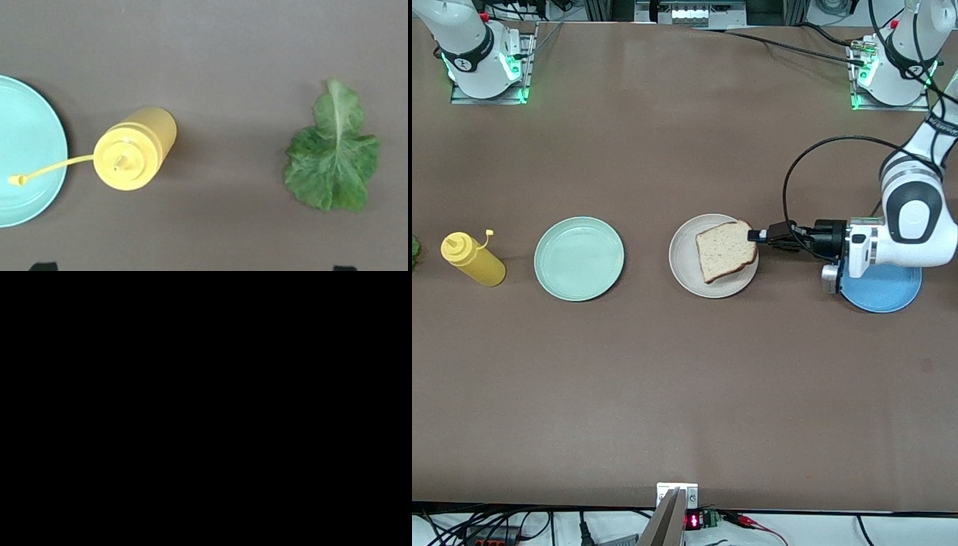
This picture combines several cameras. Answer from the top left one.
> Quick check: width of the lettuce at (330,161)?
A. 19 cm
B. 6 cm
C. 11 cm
C
